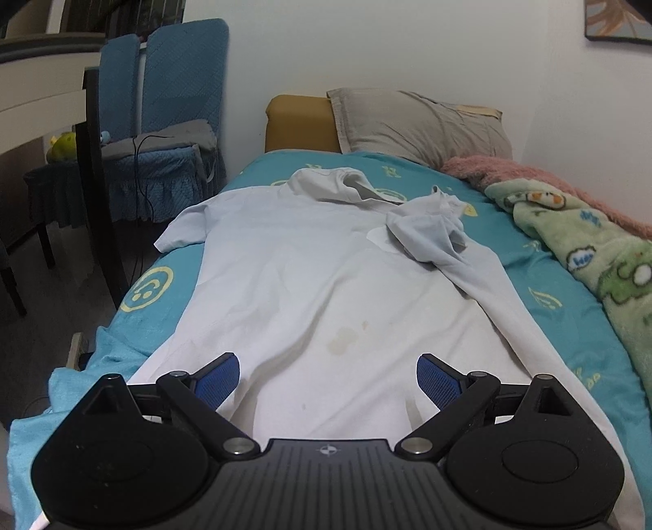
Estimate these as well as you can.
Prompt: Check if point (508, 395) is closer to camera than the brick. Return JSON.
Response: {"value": null}

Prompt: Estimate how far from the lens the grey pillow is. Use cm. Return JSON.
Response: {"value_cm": 84.3}

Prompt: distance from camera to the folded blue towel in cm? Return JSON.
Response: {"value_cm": null}

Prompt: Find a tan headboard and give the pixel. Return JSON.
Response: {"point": [300, 122]}

